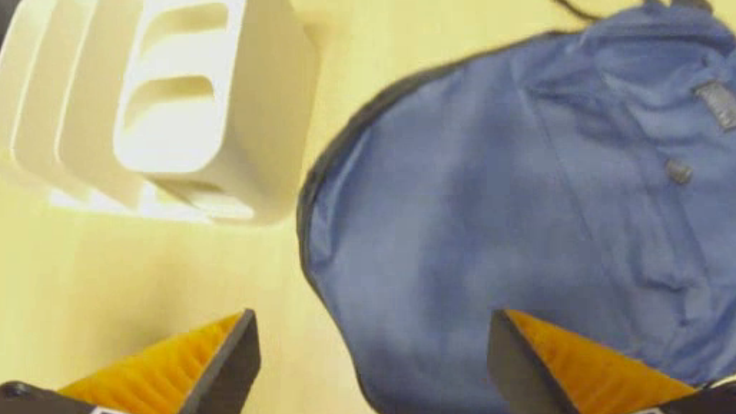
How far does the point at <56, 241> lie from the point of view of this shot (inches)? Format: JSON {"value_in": 21.2}
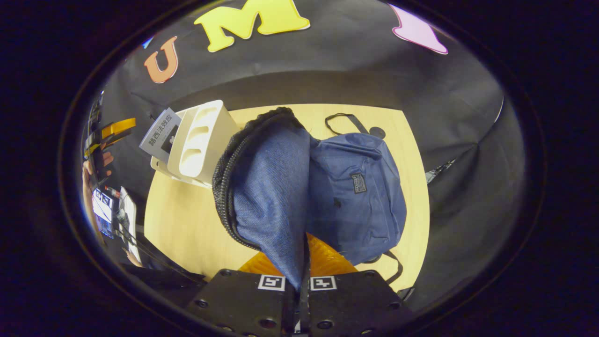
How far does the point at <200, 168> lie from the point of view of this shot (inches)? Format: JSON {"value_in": 13.0}
